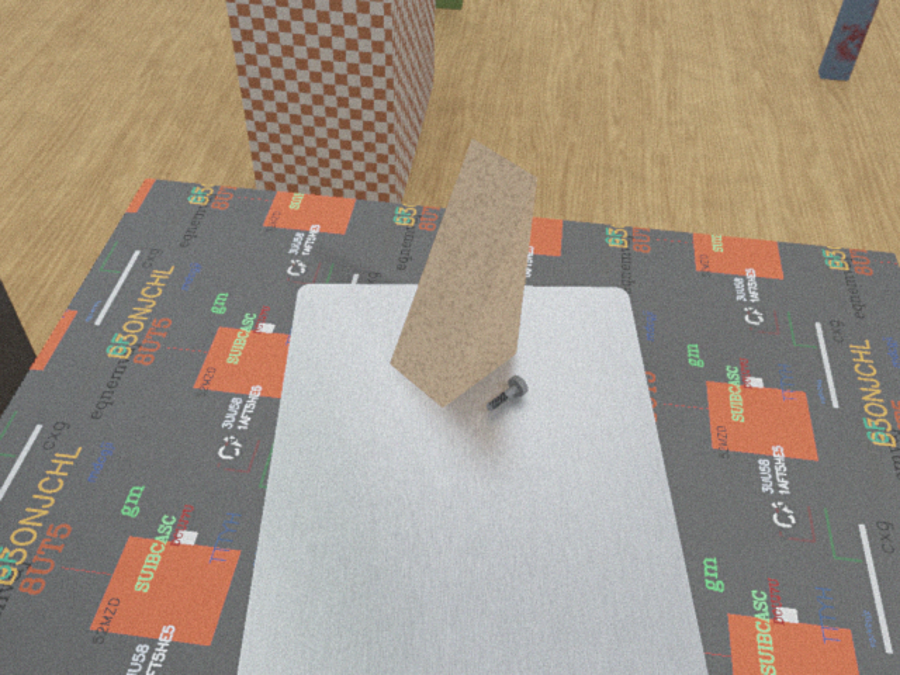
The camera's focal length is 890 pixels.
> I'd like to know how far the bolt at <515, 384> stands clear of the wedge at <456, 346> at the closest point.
Around 1.7 centimeters.
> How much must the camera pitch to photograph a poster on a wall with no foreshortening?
Around 47°.
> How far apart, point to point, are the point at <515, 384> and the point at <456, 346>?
Around 5.0 centimeters.
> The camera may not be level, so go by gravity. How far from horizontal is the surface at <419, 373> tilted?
Around 64°.
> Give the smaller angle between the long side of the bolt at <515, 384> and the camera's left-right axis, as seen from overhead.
Around 44°.
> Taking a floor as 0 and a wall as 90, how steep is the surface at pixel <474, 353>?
Around 90°.
